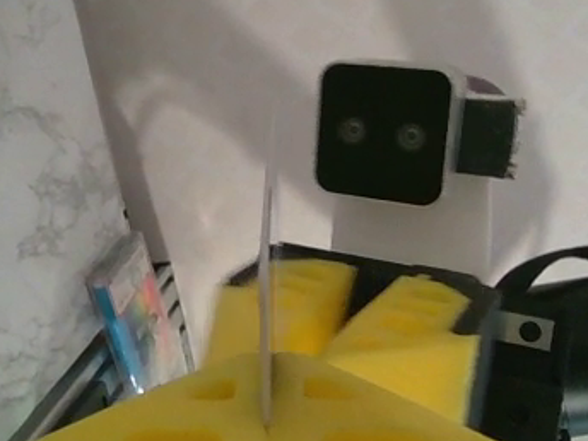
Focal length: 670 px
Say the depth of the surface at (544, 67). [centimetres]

62.1 centimetres

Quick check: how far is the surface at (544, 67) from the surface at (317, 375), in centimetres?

60.4 centimetres

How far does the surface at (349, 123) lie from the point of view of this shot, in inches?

8.1 inches

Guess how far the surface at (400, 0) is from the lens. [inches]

24.3 inches

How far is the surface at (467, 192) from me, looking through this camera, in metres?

0.198 metres

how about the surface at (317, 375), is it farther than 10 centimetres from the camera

No

